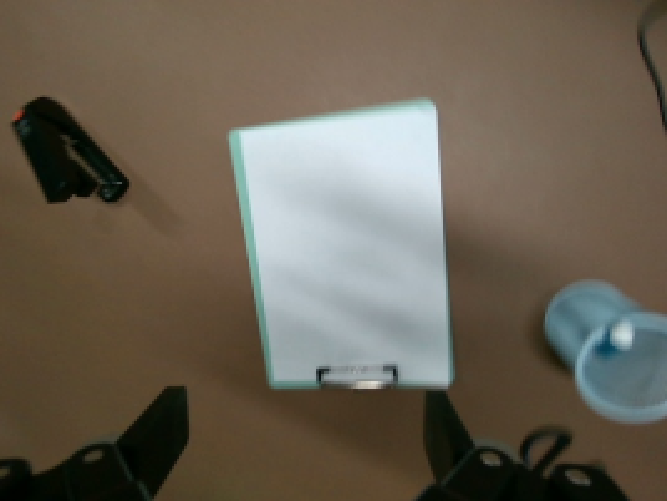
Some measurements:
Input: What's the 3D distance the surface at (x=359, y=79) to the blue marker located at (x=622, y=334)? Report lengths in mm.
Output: 326
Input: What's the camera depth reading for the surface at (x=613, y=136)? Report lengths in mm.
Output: 379
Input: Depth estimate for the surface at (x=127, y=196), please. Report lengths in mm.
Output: 487
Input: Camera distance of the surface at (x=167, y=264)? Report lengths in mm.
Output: 495
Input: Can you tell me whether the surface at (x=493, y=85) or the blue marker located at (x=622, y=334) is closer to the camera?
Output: blue marker located at (x=622, y=334)
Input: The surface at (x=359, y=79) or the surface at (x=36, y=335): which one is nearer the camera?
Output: surface at (x=359, y=79)
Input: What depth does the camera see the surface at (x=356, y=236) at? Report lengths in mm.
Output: 442
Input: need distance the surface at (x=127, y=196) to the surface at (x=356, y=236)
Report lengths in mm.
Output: 284
